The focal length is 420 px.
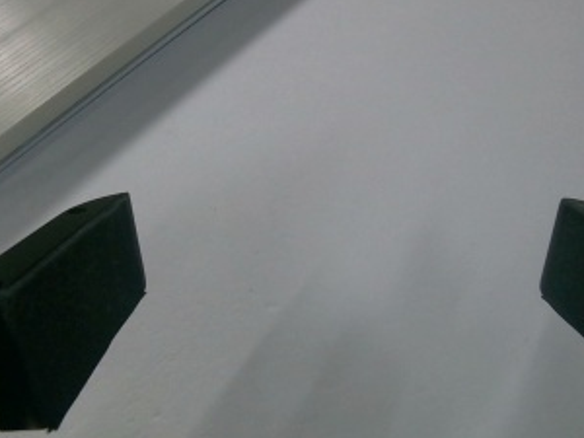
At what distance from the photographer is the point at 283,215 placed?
6.57 inches

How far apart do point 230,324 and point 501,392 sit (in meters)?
0.088

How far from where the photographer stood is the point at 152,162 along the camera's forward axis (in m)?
0.191

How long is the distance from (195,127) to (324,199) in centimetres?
7.4

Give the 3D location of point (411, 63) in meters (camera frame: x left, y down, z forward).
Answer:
(-0.059, -0.076, 0.204)

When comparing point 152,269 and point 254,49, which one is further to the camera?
point 254,49

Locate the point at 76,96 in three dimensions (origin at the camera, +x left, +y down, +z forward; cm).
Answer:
(10.3, -5.9, 20.8)

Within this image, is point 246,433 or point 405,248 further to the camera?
point 405,248

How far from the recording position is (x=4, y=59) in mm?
223

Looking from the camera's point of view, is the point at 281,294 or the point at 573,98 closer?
the point at 281,294

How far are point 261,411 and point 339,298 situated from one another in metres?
0.044

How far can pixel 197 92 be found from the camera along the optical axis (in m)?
0.212

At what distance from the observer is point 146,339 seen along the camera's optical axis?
14.7 cm

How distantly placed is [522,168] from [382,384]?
4.03 inches

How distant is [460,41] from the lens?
0.209m

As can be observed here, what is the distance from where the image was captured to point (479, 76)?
0.194 meters

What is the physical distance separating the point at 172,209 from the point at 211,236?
0.023 metres

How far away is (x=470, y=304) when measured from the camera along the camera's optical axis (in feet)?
0.453

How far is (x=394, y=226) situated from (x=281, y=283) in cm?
4.7

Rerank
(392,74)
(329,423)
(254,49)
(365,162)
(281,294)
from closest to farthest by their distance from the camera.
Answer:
(329,423), (281,294), (365,162), (392,74), (254,49)

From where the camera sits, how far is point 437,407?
12.3 centimetres

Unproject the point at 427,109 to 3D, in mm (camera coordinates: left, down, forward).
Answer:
(-61, -49, 187)

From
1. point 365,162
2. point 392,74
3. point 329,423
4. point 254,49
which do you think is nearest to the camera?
point 329,423
